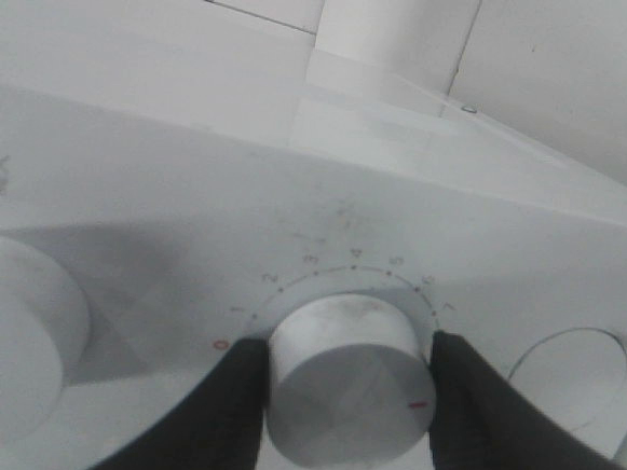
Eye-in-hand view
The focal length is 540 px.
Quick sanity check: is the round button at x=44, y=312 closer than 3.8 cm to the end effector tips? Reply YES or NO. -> NO
